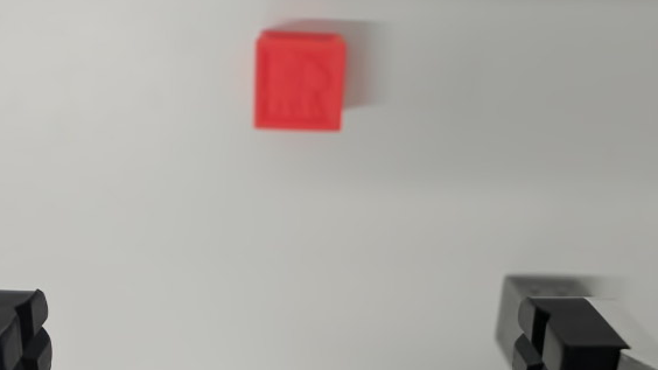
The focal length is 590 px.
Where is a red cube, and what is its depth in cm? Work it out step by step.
Position in the image: (299, 64)
Edge pixels: (255, 79), (343, 82)
Size in the image = √((343 - 255)² + (82 - 79)²) = 88 px
Physical size ≈ 5.3 cm
Depth = focal length × physical size / size in the image = 590 × 5.3 / 88 = 35.5 cm
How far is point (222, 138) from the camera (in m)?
0.42
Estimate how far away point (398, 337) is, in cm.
46.2
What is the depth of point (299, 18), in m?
0.40
